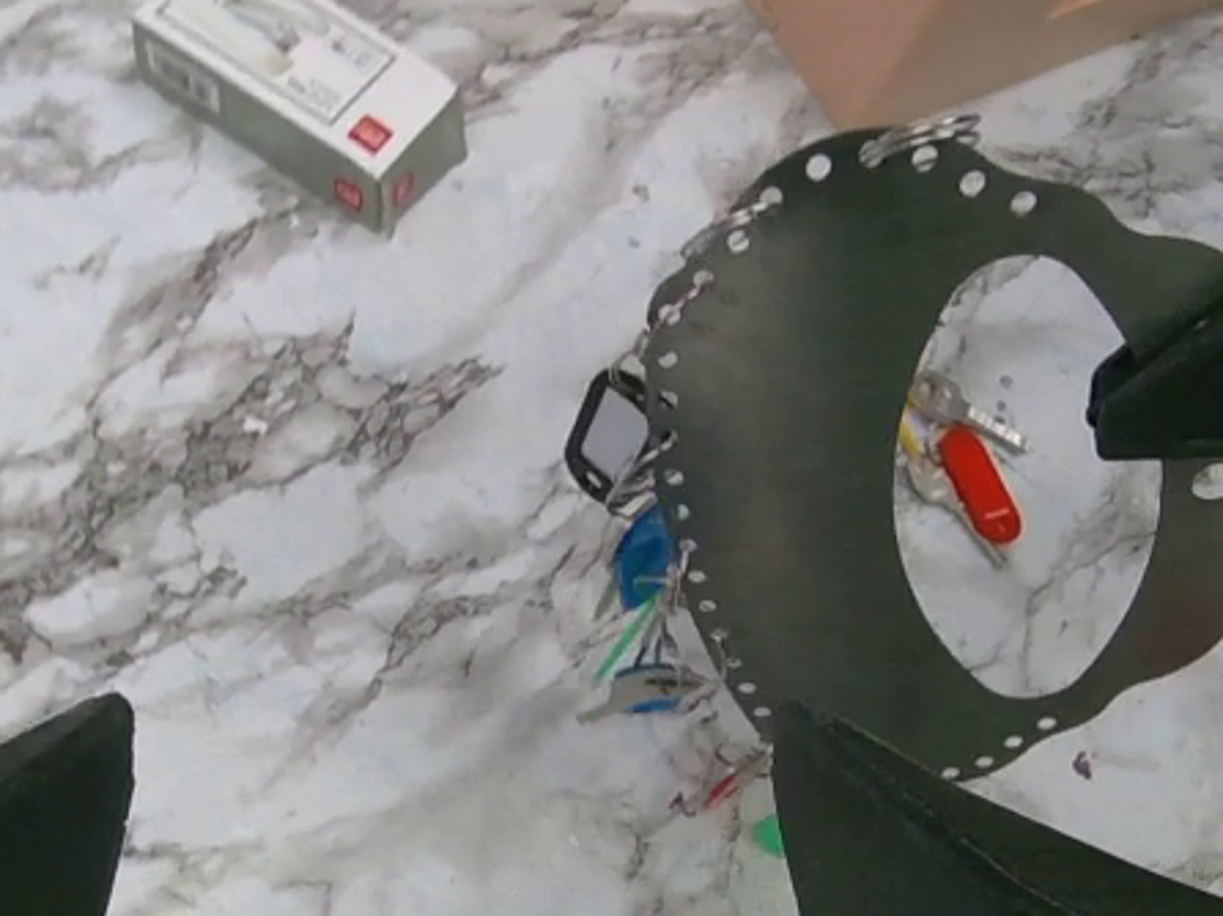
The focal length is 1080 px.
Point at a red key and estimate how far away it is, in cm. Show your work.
Position in the image: (974, 475)
Opposite edges: (952, 428), (1007, 541)
Span in the image = √((1007 − 952)² + (541 − 428)²) = 126 px
Real span ≈ 4.8 cm
Depth = focal length × real span ÷ span in the image = 1080 × 4.8 ÷ 126 = 41.1 cm
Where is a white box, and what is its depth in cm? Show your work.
Position in the image: (237, 42)
Opposite edges: (257, 152), (347, 12)
Span in the image = √((347 − 257)² + (152 − 12)²) = 166 px
Real span ≈ 6.1 cm
Depth = focal length × real span ÷ span in the image = 1080 × 6.1 ÷ 166 = 39.7 cm
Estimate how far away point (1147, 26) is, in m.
0.501
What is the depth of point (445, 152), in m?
0.409
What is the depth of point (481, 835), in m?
0.344
